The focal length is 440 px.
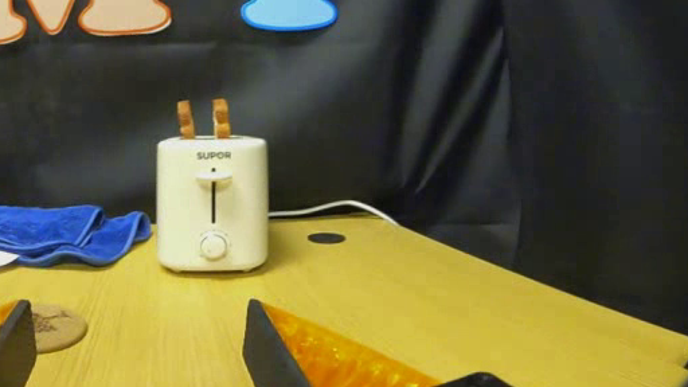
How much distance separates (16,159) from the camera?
0.576m

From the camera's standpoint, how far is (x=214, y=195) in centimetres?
45.7

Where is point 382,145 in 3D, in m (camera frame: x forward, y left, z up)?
(0.822, -0.075, 0.098)

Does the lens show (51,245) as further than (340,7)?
No

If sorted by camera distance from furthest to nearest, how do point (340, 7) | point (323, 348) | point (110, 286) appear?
point (340, 7), point (110, 286), point (323, 348)

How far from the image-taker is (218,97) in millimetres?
694

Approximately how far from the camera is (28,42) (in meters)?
0.518

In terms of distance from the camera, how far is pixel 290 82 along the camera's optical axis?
0.728 m

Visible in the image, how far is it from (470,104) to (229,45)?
1.716ft

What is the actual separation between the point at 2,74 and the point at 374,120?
0.683 metres

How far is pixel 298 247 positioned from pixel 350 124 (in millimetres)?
298

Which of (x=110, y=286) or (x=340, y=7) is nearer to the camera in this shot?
(x=110, y=286)

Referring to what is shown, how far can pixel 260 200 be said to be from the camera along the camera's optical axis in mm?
484

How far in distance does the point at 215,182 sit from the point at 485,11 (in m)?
0.749

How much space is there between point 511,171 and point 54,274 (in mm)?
921

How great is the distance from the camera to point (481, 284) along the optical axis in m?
0.480

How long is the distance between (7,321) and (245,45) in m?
0.680

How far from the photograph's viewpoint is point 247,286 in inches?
17.75

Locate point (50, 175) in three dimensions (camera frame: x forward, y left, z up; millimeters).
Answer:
(607, 493, 23)

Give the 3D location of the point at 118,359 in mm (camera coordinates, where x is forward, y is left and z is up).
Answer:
(270, 149, -149)

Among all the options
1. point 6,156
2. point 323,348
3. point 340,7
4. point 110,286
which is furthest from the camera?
point 340,7

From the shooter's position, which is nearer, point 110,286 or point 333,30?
point 110,286

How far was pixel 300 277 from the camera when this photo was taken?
0.491m
